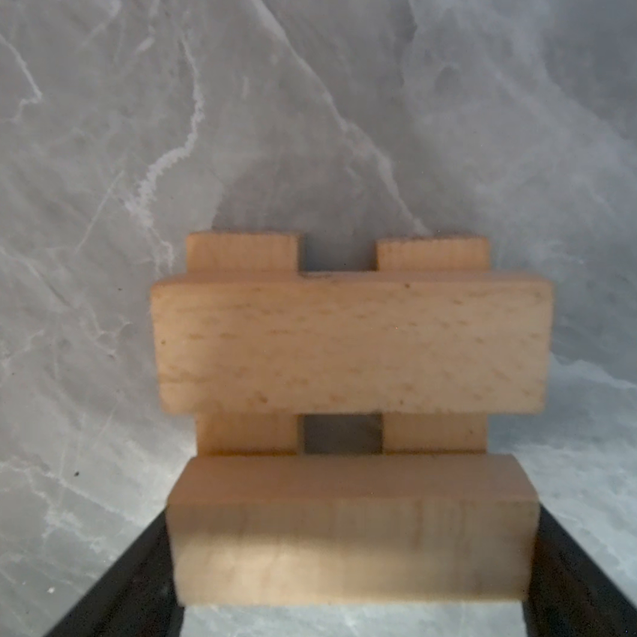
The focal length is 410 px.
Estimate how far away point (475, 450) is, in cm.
9.5
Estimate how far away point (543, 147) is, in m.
0.097
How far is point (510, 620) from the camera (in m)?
0.121
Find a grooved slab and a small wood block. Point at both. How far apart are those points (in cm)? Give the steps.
Grooved slab: at (337, 343), depth ≈ 7.7 cm
Small wood block: at (325, 528), depth ≈ 8.1 cm
Offset across the image ≈ 3.5 cm
Depth offset = 8.1 − 7.7 = 0.4 cm
Straight-line distance = √(offset across the image² + depth offset²) = √(3.5² + 0.4²) = 3.5 cm
